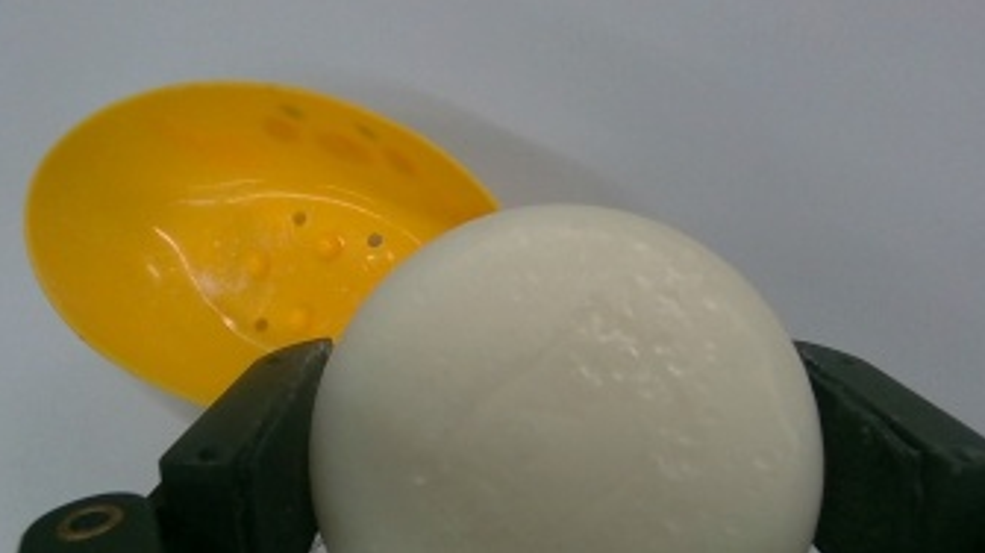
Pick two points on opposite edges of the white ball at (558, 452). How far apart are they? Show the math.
True size ≈ 6.4 cm
Endpoints: (313, 452), (818, 452)
Size in the image = 818 - 313 = 505 px
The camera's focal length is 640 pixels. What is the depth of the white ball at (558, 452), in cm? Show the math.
Depth = focal length · true size / size in the image = 640 · 6.4 / 505 = 8.1 cm
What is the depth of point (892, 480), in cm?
7.2
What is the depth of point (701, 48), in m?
0.197
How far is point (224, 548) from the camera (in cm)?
6.8
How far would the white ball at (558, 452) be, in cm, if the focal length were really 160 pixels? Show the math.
Depth = focal length · true size / size in the image = 160 · 6.4 / 505 = 2.0 cm
